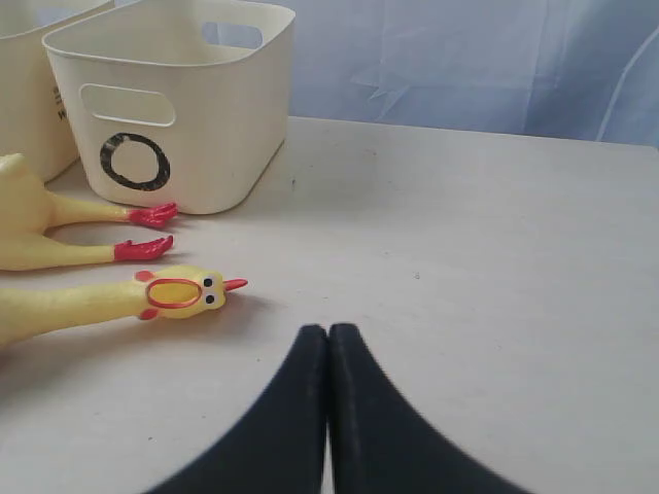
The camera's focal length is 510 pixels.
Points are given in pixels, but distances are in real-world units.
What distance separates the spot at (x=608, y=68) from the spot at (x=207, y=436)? About 69.1 cm.
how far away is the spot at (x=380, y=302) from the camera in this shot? About 38.9 cm.
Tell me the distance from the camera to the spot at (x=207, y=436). About 29.1 cm.
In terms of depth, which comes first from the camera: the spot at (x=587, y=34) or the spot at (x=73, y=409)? The spot at (x=73, y=409).
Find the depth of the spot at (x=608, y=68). About 69.6 cm.
